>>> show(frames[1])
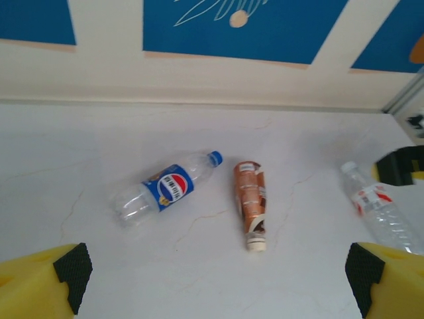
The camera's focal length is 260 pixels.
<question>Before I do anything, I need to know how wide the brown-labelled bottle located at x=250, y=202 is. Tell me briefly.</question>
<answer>Probably around 2.0 inches.</answer>
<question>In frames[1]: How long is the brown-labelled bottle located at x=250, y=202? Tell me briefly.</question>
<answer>It measures roughly 6.5 inches.</answer>
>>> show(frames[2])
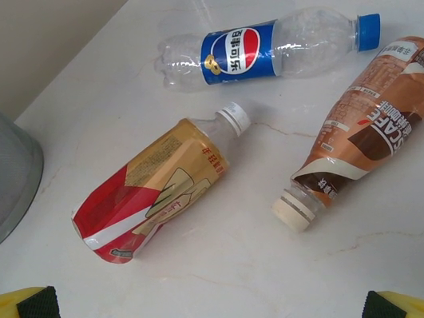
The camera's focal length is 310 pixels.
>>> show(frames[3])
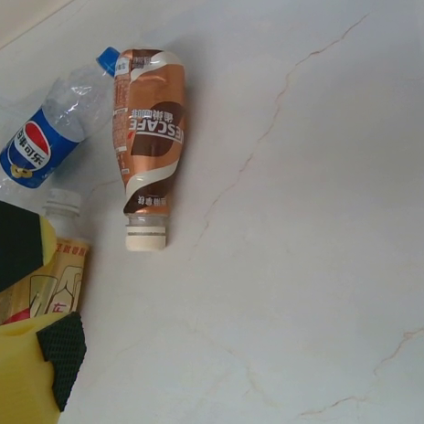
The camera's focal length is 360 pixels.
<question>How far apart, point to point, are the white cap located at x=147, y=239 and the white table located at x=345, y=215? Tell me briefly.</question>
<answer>Estimated: 6.1 inches.</answer>
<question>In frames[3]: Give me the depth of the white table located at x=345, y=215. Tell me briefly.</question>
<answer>Maybe 9.4 inches.</answer>
